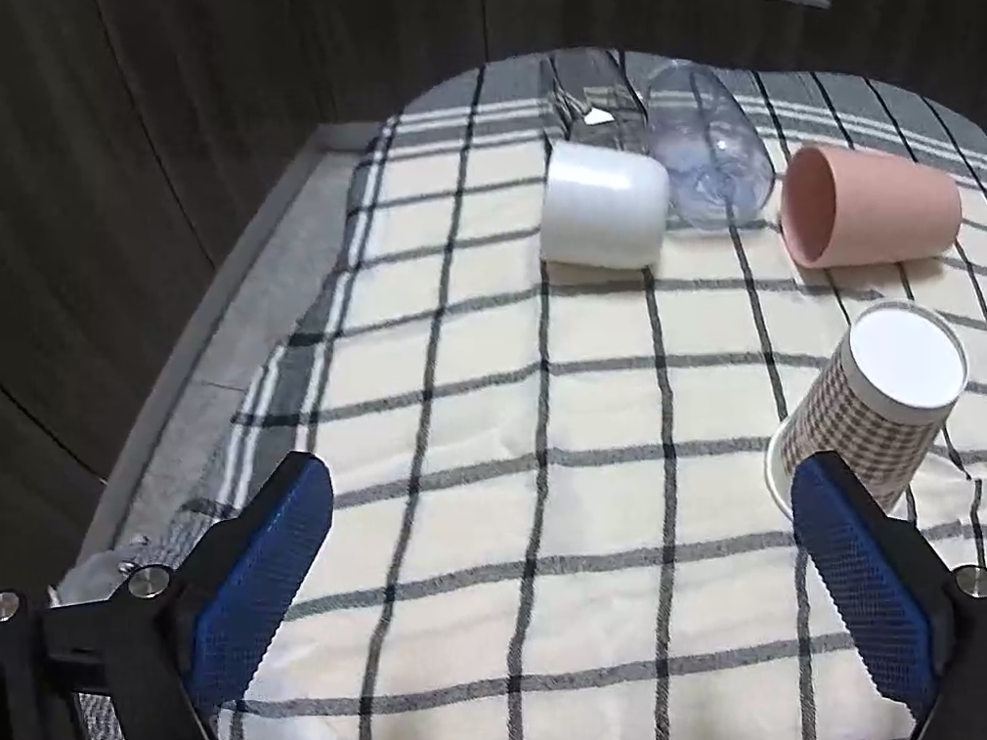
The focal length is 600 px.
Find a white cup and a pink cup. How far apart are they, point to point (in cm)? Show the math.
White cup: at (604, 208), depth: about 30.5 cm
Pink cup: at (848, 204), depth: about 29.9 cm
Gap in the image plane: about 13.5 cm
Depth gap = 30.5 - 29.9 = 0.6 cm
Distance = sqrt(gap in the image plane^2 + depth gap^2) = sqrt(13.5^2 + 0.6^2) = 13.5 cm
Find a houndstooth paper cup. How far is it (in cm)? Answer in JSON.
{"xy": [875, 407], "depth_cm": 18.7}
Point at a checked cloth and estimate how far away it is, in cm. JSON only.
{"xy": [560, 654], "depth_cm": 20.6}
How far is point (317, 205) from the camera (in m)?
1.132
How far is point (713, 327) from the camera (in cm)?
31.9
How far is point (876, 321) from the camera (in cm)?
20.6
